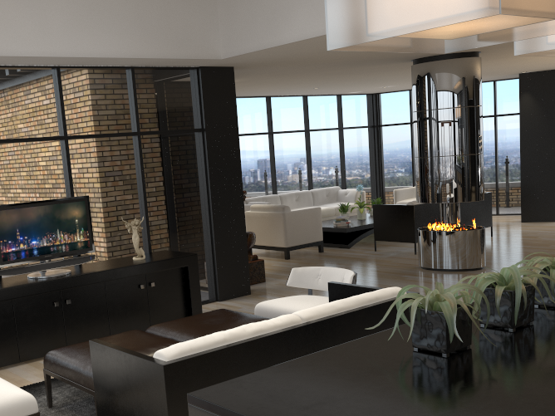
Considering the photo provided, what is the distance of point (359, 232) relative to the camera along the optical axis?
41.4ft

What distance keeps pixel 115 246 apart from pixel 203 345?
4254 millimetres

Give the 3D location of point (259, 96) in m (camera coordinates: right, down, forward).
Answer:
(-0.35, -2.12, 14.25)

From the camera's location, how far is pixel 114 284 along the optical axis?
23.1 feet

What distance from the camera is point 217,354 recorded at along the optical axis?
382 cm

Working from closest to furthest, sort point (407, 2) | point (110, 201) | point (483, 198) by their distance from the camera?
point (407, 2) → point (110, 201) → point (483, 198)

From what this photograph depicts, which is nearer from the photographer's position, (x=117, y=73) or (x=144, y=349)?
(x=144, y=349)

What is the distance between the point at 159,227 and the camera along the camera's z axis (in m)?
8.22

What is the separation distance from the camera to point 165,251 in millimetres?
7963

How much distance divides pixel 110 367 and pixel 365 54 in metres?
5.67

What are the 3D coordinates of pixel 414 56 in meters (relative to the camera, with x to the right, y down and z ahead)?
(1.68, -1.86, 9.38)

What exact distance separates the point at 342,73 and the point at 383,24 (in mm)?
9037

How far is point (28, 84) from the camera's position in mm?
7195

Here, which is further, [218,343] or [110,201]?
[110,201]

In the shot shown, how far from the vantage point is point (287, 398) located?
2.09 m

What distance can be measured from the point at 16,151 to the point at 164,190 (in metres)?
1.76

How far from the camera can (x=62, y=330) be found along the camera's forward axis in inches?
264

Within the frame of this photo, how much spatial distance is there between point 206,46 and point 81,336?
3266 millimetres

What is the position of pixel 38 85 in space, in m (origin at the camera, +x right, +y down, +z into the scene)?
(-2.37, -1.21, 7.26)

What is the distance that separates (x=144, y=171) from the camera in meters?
8.08

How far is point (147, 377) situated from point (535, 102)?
11.7 meters

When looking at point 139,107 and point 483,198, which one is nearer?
point 139,107

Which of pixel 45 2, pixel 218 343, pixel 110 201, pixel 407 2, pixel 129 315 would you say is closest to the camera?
pixel 407 2
